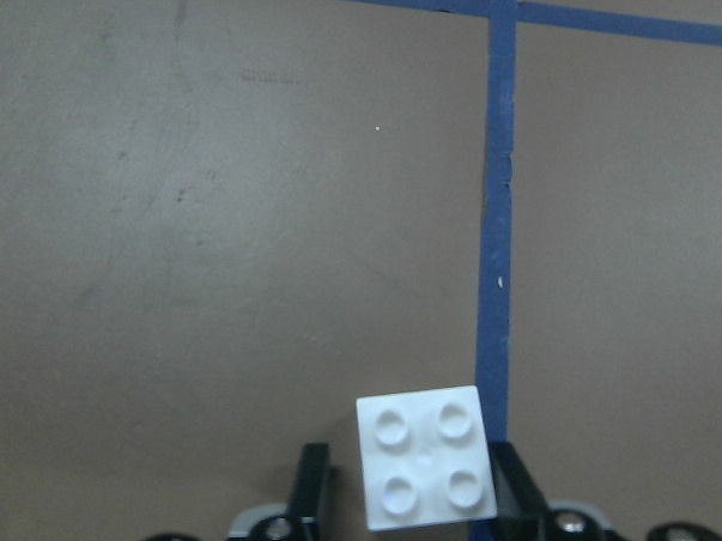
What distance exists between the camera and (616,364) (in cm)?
17.0

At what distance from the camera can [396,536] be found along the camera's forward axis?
5.98 inches

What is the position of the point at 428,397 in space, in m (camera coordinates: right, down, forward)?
(0.017, 0.033, 0.143)

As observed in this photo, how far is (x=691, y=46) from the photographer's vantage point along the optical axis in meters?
0.21

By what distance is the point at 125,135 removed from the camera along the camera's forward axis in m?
0.19

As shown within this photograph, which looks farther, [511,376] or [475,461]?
[511,376]

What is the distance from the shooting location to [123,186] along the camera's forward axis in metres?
0.18

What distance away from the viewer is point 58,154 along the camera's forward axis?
0.19 metres

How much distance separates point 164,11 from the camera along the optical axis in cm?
20.9

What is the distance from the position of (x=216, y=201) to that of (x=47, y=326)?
63mm

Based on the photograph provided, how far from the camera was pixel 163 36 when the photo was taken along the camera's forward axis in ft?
0.67

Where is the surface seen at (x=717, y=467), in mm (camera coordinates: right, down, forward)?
(105, 58, 161)

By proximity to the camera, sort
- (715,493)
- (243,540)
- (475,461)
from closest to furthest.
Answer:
1. (243,540)
2. (475,461)
3. (715,493)

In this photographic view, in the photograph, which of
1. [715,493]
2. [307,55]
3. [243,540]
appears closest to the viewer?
[243,540]

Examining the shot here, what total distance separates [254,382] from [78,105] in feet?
0.38

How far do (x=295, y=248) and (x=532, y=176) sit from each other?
0.09m

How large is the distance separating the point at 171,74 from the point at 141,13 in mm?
31

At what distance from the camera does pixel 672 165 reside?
19.4cm

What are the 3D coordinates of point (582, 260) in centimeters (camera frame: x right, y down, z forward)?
(7.2, -0.3, 18.1)

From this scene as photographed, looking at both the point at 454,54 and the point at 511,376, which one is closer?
the point at 511,376

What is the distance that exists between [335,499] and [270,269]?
0.233 feet

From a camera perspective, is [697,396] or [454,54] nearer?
[697,396]

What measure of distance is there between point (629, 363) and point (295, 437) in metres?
0.10
